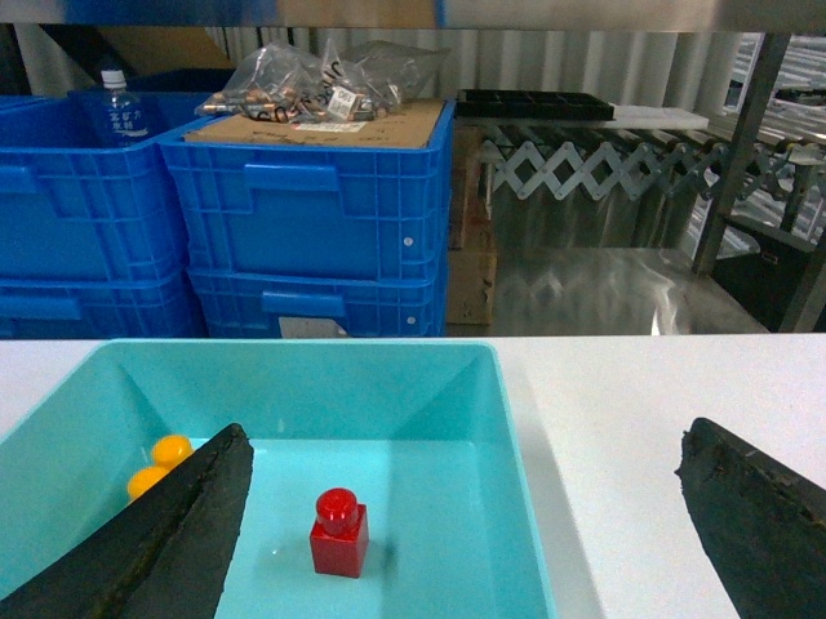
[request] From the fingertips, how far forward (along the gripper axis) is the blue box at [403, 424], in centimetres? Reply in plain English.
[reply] The approach-axis offset between the TCP and the blue box at [403, 424] is 26.4 centimetres.
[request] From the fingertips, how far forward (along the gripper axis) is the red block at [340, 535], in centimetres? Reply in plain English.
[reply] The approach-axis offset between the TCP and the red block at [340, 535] is 13.8 centimetres.
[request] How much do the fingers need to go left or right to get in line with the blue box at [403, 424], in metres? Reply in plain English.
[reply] Seen from the wrist camera, the blue box at [403, 424] is offset from the fingertips by 0.028 metres to the left.
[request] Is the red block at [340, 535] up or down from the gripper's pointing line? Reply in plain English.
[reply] In the gripper's own frame, the vertical direction toward the red block at [340, 535] is down.
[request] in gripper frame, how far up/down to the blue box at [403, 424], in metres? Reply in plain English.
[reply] The up/down offset of the blue box at [403, 424] from the tool axis, in the end effector's frame, is 0.230 metres down.
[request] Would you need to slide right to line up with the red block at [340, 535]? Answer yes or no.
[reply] No.
